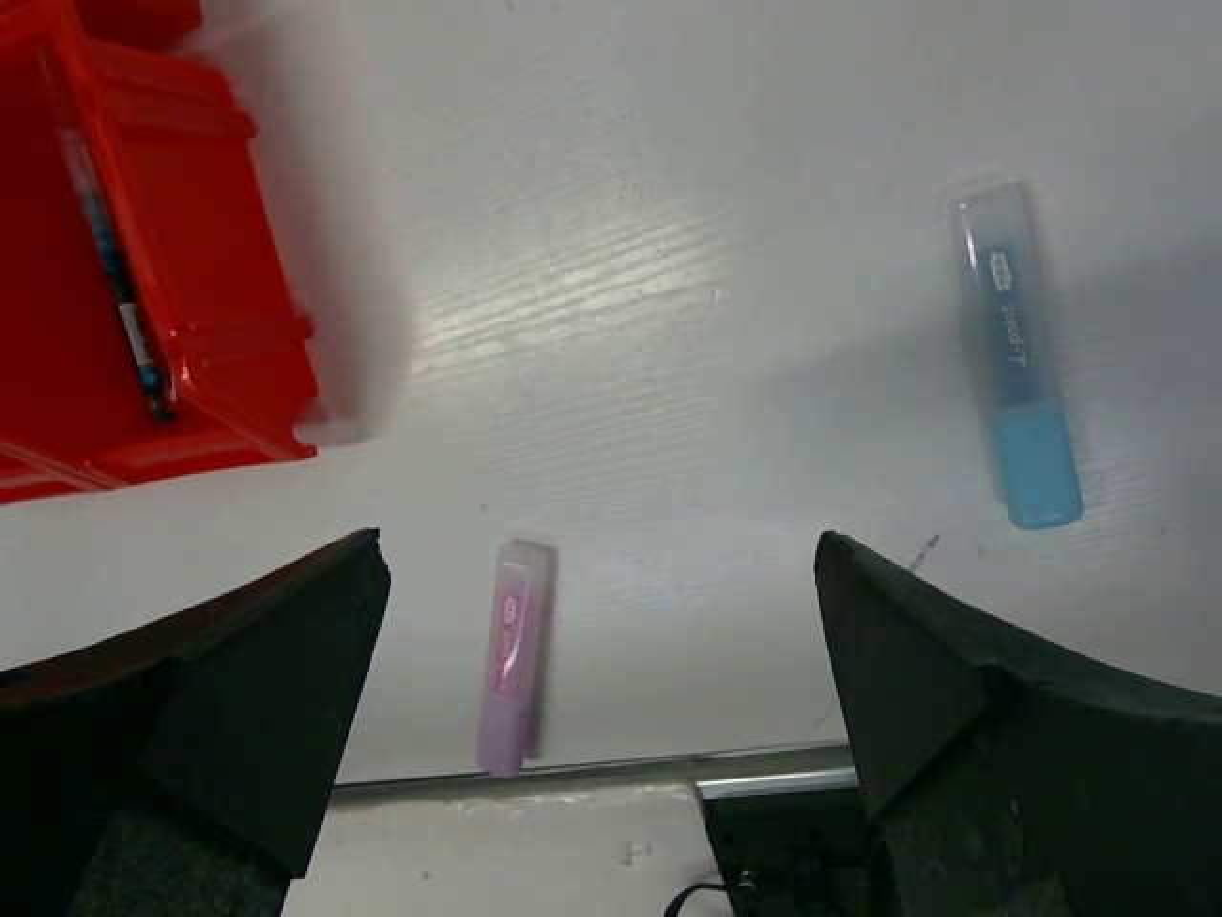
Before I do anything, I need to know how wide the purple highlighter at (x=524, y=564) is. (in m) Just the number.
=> 0.023
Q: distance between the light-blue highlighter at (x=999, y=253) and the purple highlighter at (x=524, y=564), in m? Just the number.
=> 0.226
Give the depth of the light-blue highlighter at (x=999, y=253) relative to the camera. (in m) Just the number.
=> 0.251
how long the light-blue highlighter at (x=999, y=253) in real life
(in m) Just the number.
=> 0.116
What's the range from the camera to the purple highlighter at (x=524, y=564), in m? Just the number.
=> 0.338
